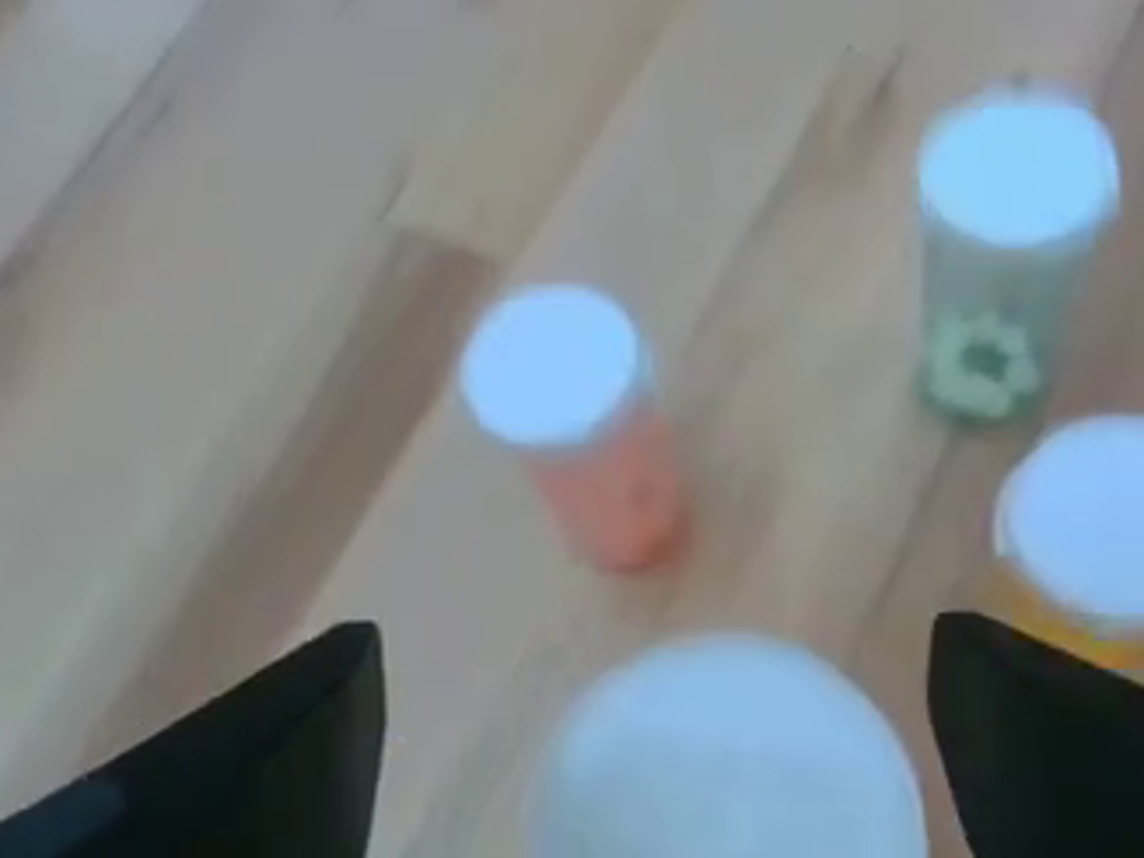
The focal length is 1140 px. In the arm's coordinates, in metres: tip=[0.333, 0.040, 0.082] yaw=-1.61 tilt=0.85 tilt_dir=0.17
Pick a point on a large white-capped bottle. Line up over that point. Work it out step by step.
Large white-capped bottle: pixel (729, 845)
Where the gripper would land: (684, 736)
Offset right in the picture ≈ 0.005 m
Offset up in the picture ≈ -0.013 m
Picture right, in the arm's axes = (cos(yaw), sin(yaw)) = (cos(-1.61), sin(-1.61)) = (-0.039, -0.999)
Picture up, in the arm's axes = (-sin(yaw), cos(yaw)) = (0.999, -0.039)
Move = offset right × picture right + offset up × picture up = 0.005 × (-0.039, -0.999) + (-0.013) × (0.999, -0.039) = (-0.013, -0.004) m
Goal = tip + move = (0.333, 0.040) + (-0.013, -0.004) = (0.320, 0.036) m
Length of the move = √((-0.013)² + (-0.004)²) = 0.014 m
Lined up already (within 0.02 m)? 0.014 < 0.02, so yes
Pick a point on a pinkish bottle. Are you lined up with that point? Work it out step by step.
Pinkish bottle: pixel (565, 404)
Where the gripper would land: (684, 736)
Offset right in the picture ≈ -0.015 m
Offset up in the picture ≈ 0.048 m
Picture right, in the arm's axes = (cos(yaw), sin(yaw)) = (cos(-1.61), sin(-1.61)) = (-0.039, -0.999)
Picture up, in the arm's axes = (-sin(yaw), cos(yaw)) = (0.999, -0.039)
Move = offset right × picture right + offset up × picture up = -0.015 × (-0.039, -0.999) + 0.048 × (0.999, -0.039) = (0.049, 0.013) m
Goal = tip + move = (0.333, 0.040) + (0.049, 0.013) = (0.382, 0.053) m
Length of the move = √(0.049² + 0.013²) = 0.051 m
Lined up (within 0.02 m)? 0.051 ≥ 0.02, so no
